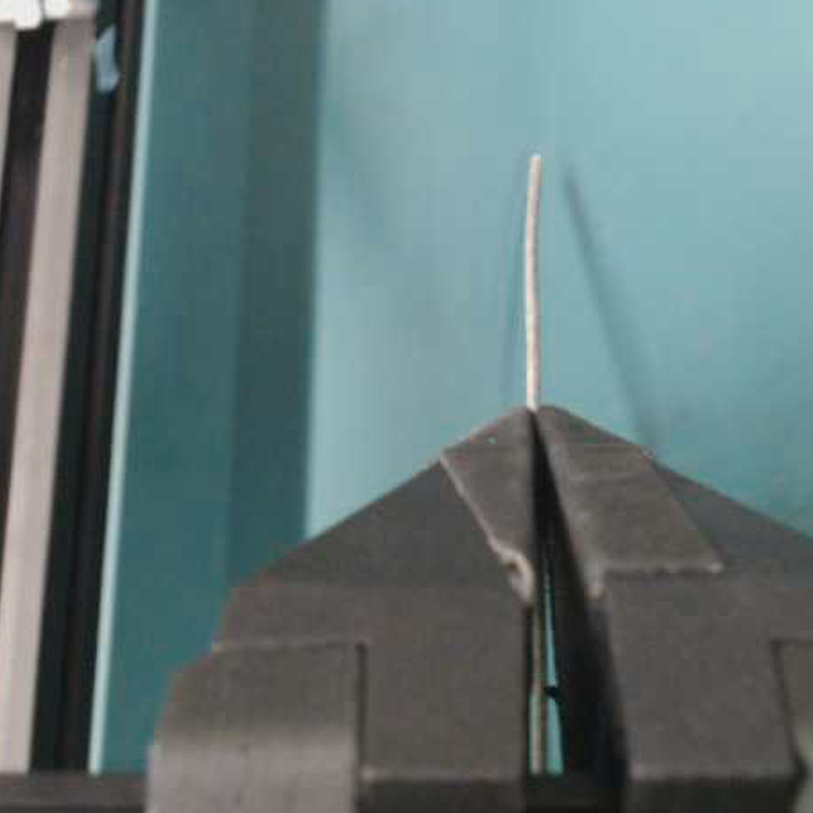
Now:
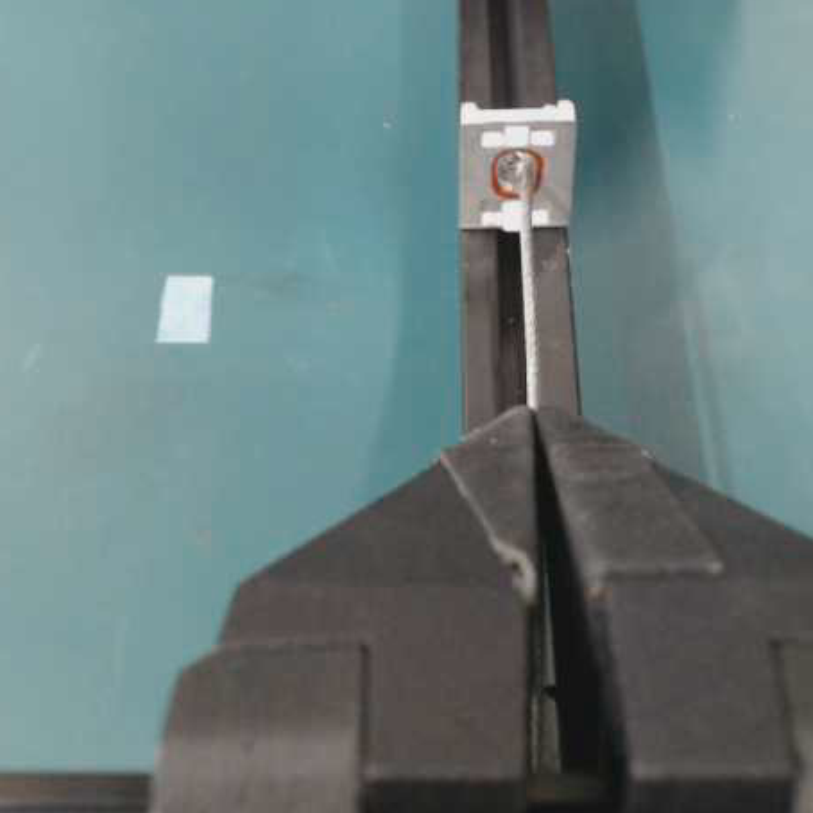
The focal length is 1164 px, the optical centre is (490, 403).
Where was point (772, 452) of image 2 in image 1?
[390, 248]
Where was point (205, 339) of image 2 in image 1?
out of view
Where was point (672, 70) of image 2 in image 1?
out of view
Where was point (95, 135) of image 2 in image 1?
out of view
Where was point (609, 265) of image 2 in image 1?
[248, 23]
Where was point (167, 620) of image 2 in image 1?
out of view
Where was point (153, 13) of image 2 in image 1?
out of view
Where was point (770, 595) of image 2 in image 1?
on the gripper
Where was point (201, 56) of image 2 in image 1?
out of view
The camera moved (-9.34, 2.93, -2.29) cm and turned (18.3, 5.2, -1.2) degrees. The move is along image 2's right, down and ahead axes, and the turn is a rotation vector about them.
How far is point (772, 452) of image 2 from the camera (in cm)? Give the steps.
In image 1: (390, 248)
Lens distortion: small
Corrected for the turn = (390, 248) rotated by (-18.3, -5.2, 1.2) degrees = (280, 621)
Parallax in x = 280 − 772 = -492 px
Pixels from centre = 280 − 490 = -210 px
Depth = (focal length × move right − pixels from centre × move ahead) ÷ parallax = (1164 × (-9.34) − (-210) × (-2.29)) ÷ (-492) = (-10871.76 − 480.9) ÷ (-492) = -11352.66 ÷ (-492) = 23.1 cm
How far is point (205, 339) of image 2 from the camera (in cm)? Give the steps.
In image 1: out of view, so can't triangulate
Depth ≈ 24.4 cm
